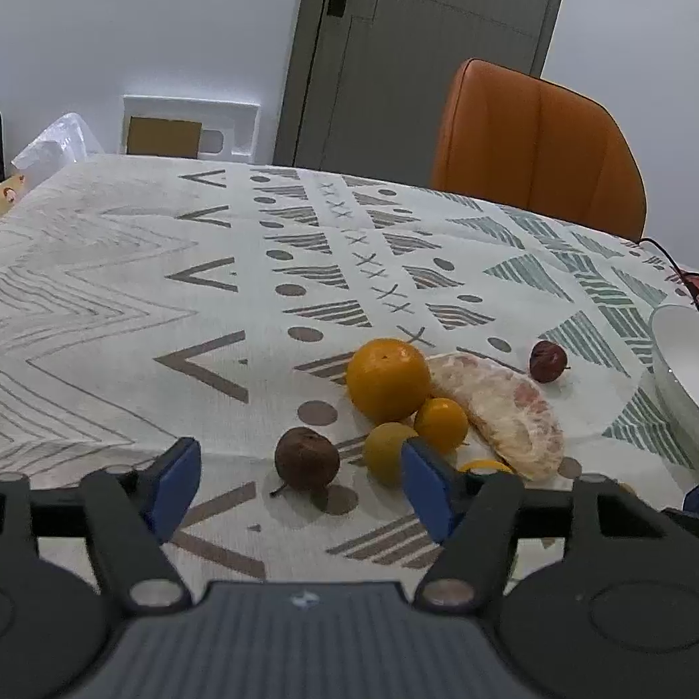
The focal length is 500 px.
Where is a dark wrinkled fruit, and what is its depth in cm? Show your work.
Position in the image: (307, 458)
Endpoints: (281, 436), (328, 483)
Size in the image = √((328 − 281)² + (483 − 436)²) = 66 px
Actual size ≈ 2.6 cm
Depth = focal length × actual size ÷ size in the image = 500 × 2.6 ÷ 66 = 19.7 cm
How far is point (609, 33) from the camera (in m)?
1.14
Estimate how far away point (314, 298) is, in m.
0.30
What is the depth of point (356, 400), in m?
0.23
